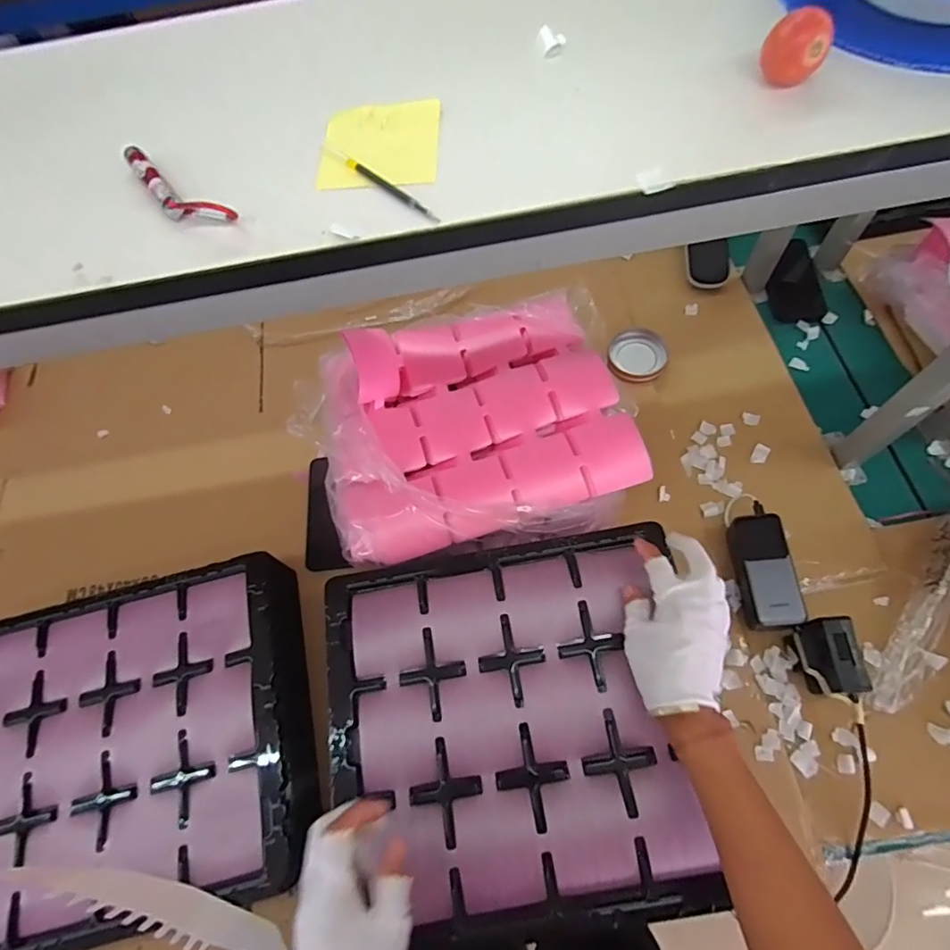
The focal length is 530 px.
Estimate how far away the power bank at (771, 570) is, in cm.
63.6
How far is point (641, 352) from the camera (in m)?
0.794
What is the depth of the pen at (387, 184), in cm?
32.8
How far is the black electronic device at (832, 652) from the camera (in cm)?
58.7
